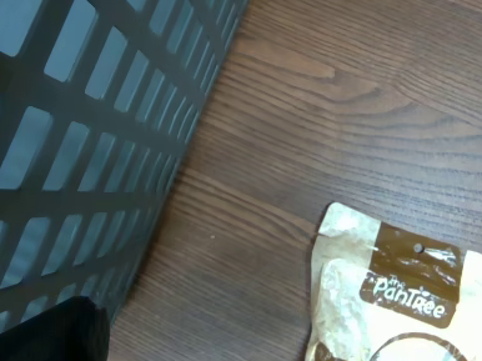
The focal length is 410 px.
Tell me the sideways distance I'd have to cover to line up with the brown label at column 412, row 281.
[a] 8.7 centimetres to the left
[b] 8.7 centimetres to the right
b

What's the depth of the brown label at column 412, row 281 in this frame?
[a] 30.2 centimetres
[b] 61.0 centimetres
a

